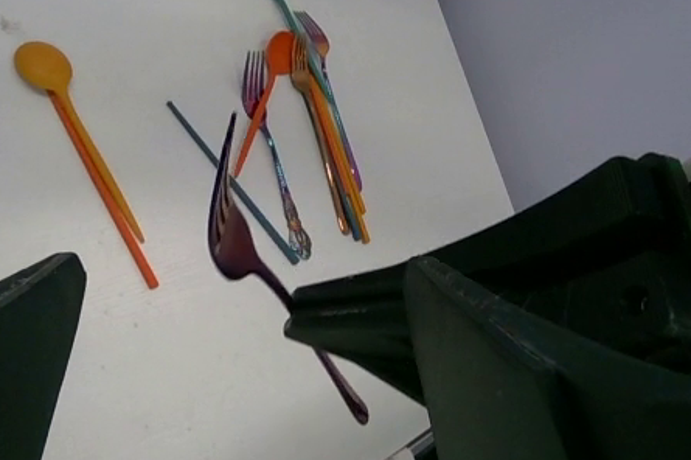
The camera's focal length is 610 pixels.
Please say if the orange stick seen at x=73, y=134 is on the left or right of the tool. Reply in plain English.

Left, no doubt.

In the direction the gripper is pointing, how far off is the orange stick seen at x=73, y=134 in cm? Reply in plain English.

Close to 24.8 centimeters.

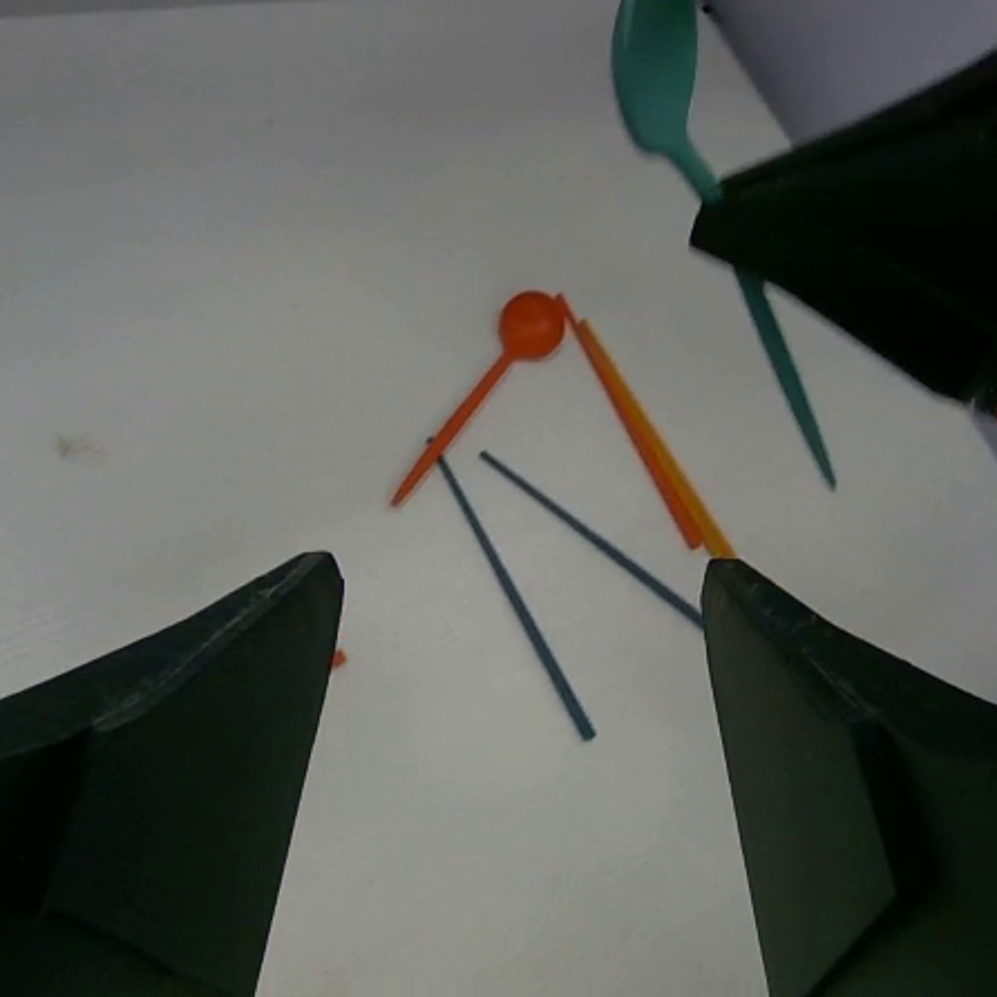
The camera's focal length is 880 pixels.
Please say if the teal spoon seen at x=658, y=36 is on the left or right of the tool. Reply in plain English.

Right, no doubt.

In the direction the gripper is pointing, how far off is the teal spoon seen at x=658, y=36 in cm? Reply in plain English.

Close to 12.6 centimeters.

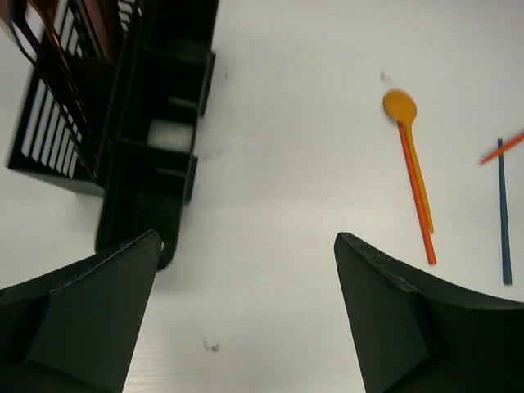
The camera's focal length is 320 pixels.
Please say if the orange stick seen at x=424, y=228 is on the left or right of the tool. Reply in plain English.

Right, no doubt.

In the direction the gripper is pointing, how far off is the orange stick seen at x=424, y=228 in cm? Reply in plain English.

Close to 12.9 centimeters.

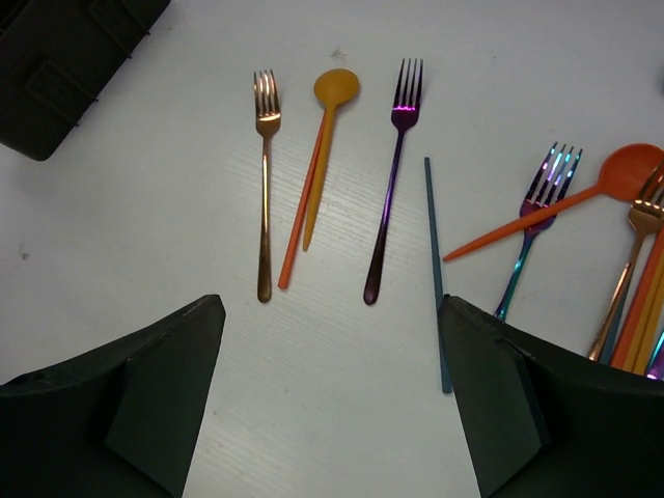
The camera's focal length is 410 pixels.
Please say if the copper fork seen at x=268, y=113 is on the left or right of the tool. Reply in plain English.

Left, no doubt.

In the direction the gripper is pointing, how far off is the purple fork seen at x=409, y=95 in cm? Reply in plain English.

Close to 25.2 centimeters.

